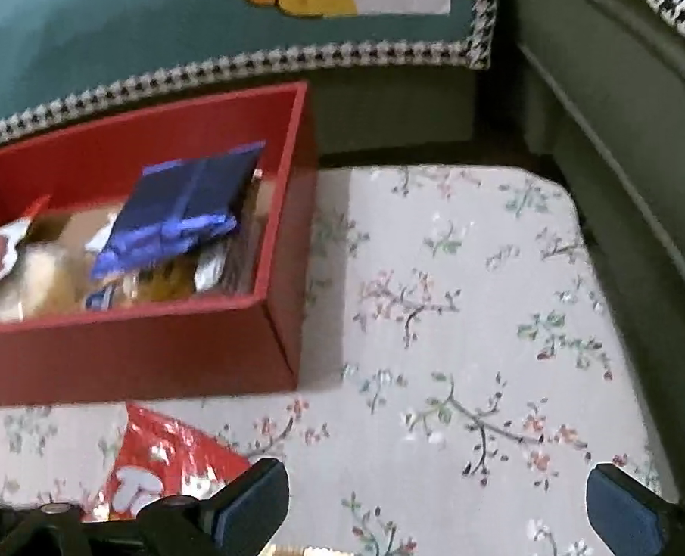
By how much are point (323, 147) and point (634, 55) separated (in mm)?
379

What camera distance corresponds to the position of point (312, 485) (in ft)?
0.787

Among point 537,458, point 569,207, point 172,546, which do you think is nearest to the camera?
point 172,546

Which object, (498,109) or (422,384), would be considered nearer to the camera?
(422,384)

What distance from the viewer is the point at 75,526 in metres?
0.077

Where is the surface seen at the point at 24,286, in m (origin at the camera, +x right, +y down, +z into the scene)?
(-0.191, 0.000, 0.300)

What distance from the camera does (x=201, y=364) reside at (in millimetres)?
258

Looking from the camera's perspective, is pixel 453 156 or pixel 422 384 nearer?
pixel 422 384

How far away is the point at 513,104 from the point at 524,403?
1.556ft

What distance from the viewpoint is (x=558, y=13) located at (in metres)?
0.424

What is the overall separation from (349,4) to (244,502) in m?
0.501

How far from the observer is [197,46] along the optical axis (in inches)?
20.66

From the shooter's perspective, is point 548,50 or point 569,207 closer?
point 569,207

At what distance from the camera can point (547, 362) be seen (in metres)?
0.263

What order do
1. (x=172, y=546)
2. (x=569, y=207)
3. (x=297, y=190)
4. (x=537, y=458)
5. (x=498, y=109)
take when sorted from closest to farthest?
1. (x=172, y=546)
2. (x=537, y=458)
3. (x=297, y=190)
4. (x=569, y=207)
5. (x=498, y=109)

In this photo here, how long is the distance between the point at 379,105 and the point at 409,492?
1.518 feet

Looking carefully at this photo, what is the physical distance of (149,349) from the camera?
251 mm

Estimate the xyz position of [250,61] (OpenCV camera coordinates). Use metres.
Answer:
(-0.098, -0.218, 0.539)

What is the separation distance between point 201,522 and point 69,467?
217 millimetres

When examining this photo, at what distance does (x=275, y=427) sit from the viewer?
0.862ft

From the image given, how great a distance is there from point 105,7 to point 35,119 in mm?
140

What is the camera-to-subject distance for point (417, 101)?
60.3cm

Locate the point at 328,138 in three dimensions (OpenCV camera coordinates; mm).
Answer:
(-18, -157, 624)
